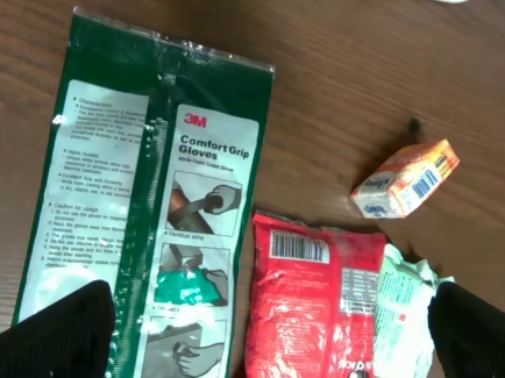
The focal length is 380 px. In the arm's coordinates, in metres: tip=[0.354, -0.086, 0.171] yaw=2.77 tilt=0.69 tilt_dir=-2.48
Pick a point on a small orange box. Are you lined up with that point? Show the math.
Small orange box: at (407, 178)
Going straight down, the gripper lands at: (168, 250)
Gap right in the picture ≈ 0.164 m
Gap up in the picture ≈ 0.051 m
Picture right, in the arm's axes = (cos(yaw), sin(yaw)) = (cos(2.77), sin(2.77)) = (-0.932, 0.363)
Picture up, in the arm's axes = (-sin(yaw), cos(yaw)) = (-0.363, -0.932)
Move = gap right × picture right + gap up × picture up = 0.164 × (-0.932, 0.363) + 0.051 × (-0.363, -0.932) = (-0.171, 0.012) m
New position = tip + move = (0.354, -0.086) + (-0.171, 0.012) = (0.183, -0.074) m
Distance to move = √((-0.171)² + 0.012²) = 0.171 m
Lined up (within 0.02 m)? 0.171 ≥ 0.02, so no
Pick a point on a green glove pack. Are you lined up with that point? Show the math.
Green glove pack: at (158, 118)
Going straight down, the gripper lands at: (168, 250)
Gap right in the picture ≈ -0.009 m
Gap up in the picture ≈ 0.088 m
Picture right, in the arm's axes = (cos(yaw), sin(yaw)) = (cos(2.77), sin(2.77)) = (-0.932, 0.363)
Picture up, in the arm's axes = (-sin(yaw), cos(yaw)) = (-0.363, -0.932)
Move = gap right × picture right + gap up × picture up = -0.009 × (-0.932, 0.363) + 0.088 × (-0.363, -0.932) = (-0.024, -0.085) m
New position = tip + move = (0.354, -0.086) + (-0.024, -0.085) = (0.330, -0.171) m
Distance to move = √((-0.024)² + (-0.085)²) = 0.088 m
Lined up (within 0.02 m)? 0.088 ≥ 0.02, so no
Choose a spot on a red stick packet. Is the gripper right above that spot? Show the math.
Red stick packet: at (314, 292)
Going straight down, the gripper lands at: (168, 250)
Gap right in the picture ≈ 0.098 m
Gap up in the picture ≈ -0.031 m
Picture right, in the arm's axes = (cos(yaw), sin(yaw)) = (cos(2.77), sin(2.77)) = (-0.932, 0.363)
Picture up, in the arm's axes = (-sin(yaw), cos(yaw)) = (-0.363, -0.932)
Move = gap right × picture right + gap up × picture up = 0.098 × (-0.932, 0.363) + (-0.031) × (-0.363, -0.932) = (-0.080, 0.064) m
New position = tip + move = (0.354, -0.086) + (-0.080, 0.064) = (0.274, -0.022) m
Distance to move = √((-0.080)² + 0.064²) = 0.102 m
Lined up (within 0.02 m)? 0.102 ≥ 0.02, so no
